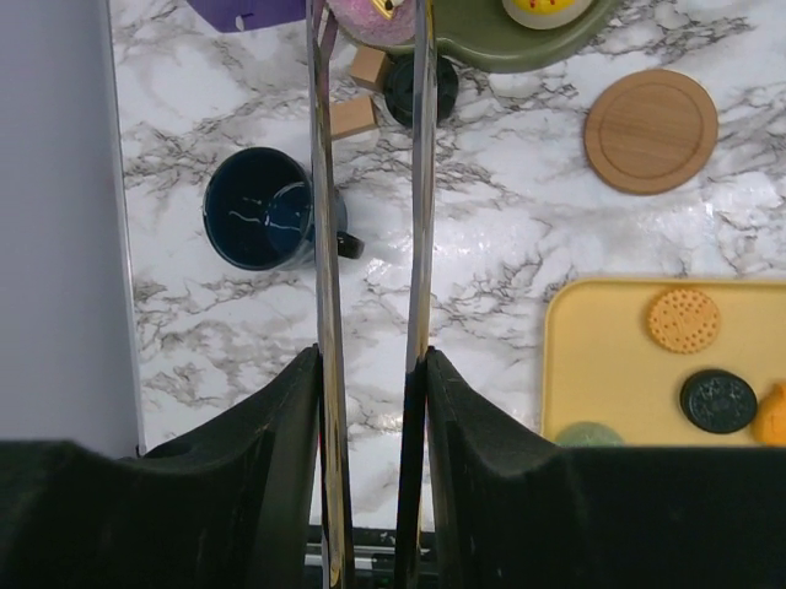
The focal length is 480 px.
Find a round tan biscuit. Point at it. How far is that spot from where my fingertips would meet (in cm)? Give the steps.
Where the fingertips would meet: at (375, 361), depth ≈ 14.9 cm
Round tan biscuit: at (683, 319), depth ≈ 34.2 cm
Ahead = object depth - fingertip depth = 34.2 - 14.9 = 19.3 cm
Right of the fingertips ≈ 21.2 cm
Down from the fingertips ≈ -0.5 cm
Distance = √(ahead² + right² + down²) = √(19.3² + 21.2² + (-0.5)²) = 28.7 cm
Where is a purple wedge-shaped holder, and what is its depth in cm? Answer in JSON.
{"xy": [233, 23], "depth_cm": 42.8}
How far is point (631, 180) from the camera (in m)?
0.354
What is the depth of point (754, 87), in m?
0.338
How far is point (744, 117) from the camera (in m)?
0.340
